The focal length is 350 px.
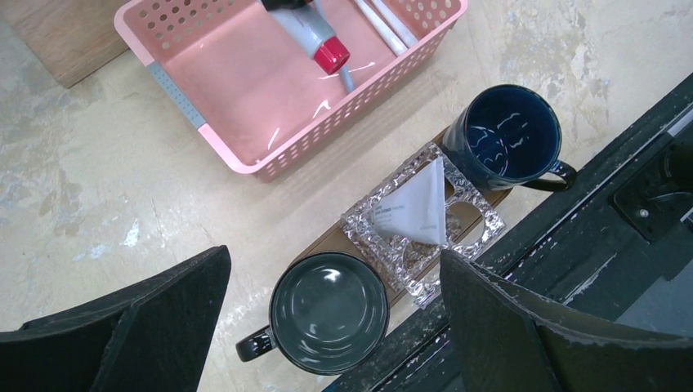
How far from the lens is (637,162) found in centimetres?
42.9

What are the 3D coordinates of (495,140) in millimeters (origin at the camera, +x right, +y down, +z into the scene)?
(158, -63, 383)

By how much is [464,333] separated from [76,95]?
480mm

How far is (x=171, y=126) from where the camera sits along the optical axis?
399 millimetres

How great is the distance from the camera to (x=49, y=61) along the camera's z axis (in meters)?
0.39

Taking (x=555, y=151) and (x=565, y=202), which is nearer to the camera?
(x=555, y=151)

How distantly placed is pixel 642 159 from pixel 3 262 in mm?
730

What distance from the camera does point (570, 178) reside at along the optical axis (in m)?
0.31

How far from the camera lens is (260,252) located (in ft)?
1.25

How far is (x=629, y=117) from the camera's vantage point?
0.45 meters

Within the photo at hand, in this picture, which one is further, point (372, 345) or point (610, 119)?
point (610, 119)

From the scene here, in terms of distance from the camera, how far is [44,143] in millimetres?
385

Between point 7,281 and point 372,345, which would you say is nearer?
point 372,345

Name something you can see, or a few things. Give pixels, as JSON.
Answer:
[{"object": "grey mug", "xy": [329, 312]}]

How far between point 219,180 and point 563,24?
19.05 inches

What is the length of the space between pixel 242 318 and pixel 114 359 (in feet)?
1.01

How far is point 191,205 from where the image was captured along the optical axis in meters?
0.38

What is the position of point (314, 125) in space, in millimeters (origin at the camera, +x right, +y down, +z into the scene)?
(-34, -66, 324)
